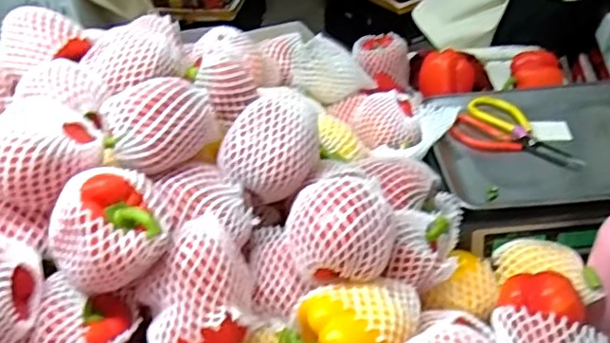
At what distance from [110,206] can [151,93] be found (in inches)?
4.88

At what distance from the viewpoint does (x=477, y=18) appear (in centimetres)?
115.6

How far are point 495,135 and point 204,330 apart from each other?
1.573 ft

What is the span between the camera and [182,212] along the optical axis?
0.576m

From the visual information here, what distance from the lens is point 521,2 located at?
3.582ft

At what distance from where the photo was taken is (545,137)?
2.569 ft

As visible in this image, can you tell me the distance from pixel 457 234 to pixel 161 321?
350 mm

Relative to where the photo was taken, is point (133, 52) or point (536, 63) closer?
point (133, 52)

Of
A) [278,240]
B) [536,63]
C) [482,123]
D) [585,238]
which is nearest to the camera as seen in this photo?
[278,240]

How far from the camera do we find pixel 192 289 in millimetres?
514

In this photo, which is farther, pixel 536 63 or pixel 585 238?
pixel 536 63

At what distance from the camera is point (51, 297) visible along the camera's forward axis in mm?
507

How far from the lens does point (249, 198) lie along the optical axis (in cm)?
62.4

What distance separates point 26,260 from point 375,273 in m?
0.301

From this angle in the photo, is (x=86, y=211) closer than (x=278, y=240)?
Yes

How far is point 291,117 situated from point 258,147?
0.154 feet

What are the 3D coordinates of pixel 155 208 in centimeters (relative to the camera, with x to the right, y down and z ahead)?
(-12.8, 3.2, 51.2)

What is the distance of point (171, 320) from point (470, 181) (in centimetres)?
40.9

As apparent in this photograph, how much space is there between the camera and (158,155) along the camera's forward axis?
1.892ft

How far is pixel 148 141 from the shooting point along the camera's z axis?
56.8 cm

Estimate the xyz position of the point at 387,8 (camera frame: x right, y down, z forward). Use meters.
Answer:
(0.363, -0.716, 2.619)

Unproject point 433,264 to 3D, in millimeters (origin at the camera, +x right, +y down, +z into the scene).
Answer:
(126, 92, 589)

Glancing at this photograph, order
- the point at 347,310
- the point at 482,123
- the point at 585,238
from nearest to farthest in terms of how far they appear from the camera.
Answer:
the point at 347,310
the point at 585,238
the point at 482,123
